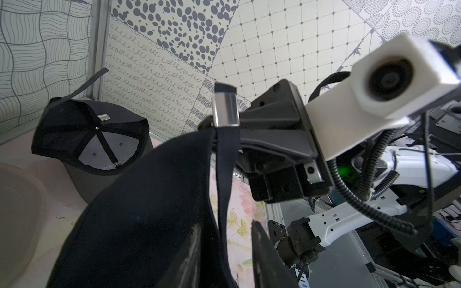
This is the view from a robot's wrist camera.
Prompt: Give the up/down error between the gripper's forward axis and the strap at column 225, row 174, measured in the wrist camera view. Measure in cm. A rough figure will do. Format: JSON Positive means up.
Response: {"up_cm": 3}

